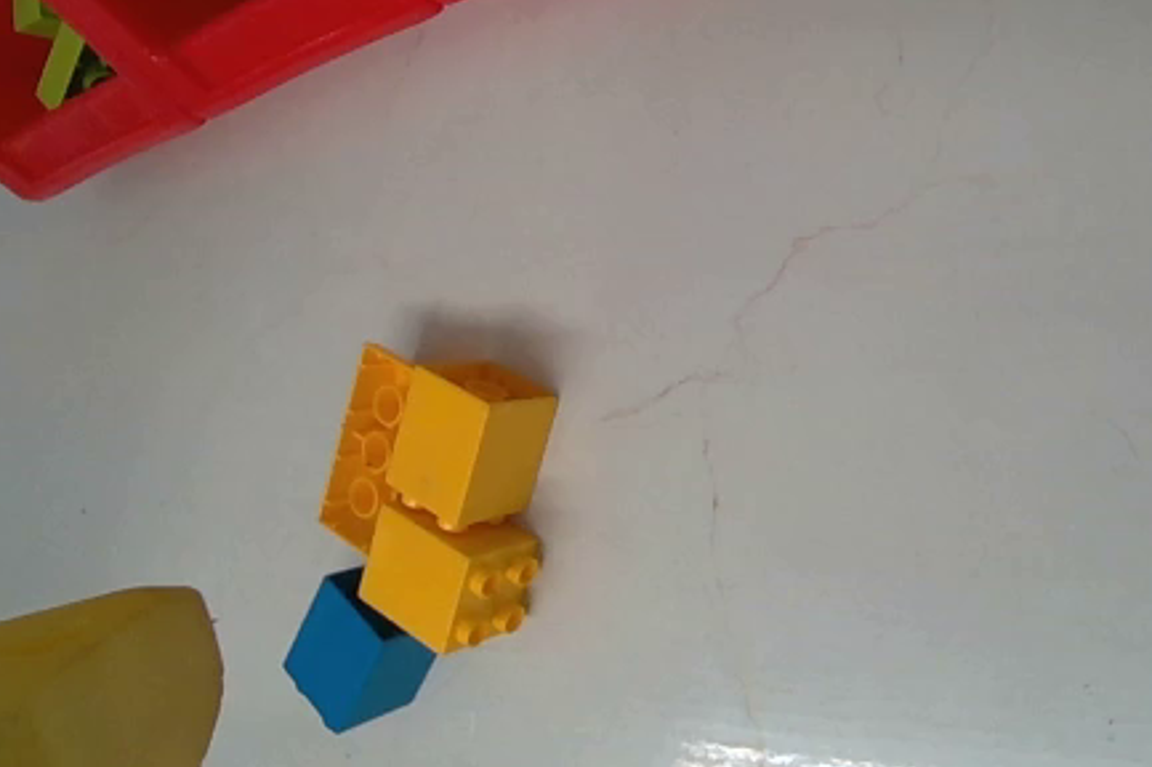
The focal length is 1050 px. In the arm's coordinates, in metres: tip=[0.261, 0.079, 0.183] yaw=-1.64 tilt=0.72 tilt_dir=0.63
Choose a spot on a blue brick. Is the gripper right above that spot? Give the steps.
Blue brick: pixel (355, 661)
Spot straight below the gripper: (1095, 457)
Gap right in the picture ≈ -0.212 m
Gap up in the picture ≈ -0.073 m
Picture right, in the arm's axes = (cos(yaw), sin(yaw)) = (cos(-1.64), sin(-1.64)) = (-0.069, -0.998)
Picture up, in the arm's axes = (-sin(yaw), cos(yaw)) = (0.998, -0.069)
Move = gap right × picture right + gap up × picture up = -0.212 × (-0.069, -0.998) + (-0.073) × (0.998, -0.069) = (-0.058, 0.217) m
Target = tip + move = (0.261, 0.079) + (-0.058, 0.217) = (0.203, 0.296) m
Distance to move = √((-0.058)² + 0.217²) = 0.225 m
Lined up (within 0.02 m)? 0.225 ≥ 0.02, so no
